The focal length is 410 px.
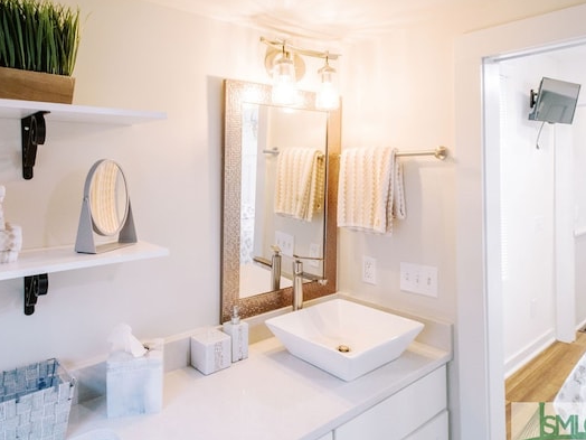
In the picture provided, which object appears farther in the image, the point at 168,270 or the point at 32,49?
the point at 168,270

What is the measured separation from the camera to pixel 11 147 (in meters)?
1.10

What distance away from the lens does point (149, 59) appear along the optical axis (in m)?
1.35

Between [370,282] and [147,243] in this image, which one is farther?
[370,282]

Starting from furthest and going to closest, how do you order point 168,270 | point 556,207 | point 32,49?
point 556,207 > point 168,270 > point 32,49

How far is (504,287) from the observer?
9.82 ft

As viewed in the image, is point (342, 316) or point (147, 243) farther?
point (342, 316)

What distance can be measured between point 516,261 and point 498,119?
186cm

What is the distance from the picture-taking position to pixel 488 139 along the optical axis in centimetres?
154

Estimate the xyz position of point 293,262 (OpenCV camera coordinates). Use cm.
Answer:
(0, 18, 180)

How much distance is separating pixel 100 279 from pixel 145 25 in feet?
2.76

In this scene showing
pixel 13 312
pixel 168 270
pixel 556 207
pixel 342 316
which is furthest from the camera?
pixel 556 207

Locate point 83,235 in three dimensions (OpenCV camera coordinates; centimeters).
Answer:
(-58, 4, 111)

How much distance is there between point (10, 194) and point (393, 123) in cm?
142

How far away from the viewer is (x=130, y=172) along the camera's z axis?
4.39ft

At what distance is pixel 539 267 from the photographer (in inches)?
135

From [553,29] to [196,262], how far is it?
141 centimetres

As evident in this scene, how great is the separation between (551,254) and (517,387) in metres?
1.24

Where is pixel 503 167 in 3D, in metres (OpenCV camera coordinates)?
(1.47, -0.37, 2.96)

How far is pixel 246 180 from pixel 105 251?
0.65 m

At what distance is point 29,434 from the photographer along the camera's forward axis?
3.19 ft

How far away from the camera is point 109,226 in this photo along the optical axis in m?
1.21

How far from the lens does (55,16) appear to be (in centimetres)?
98
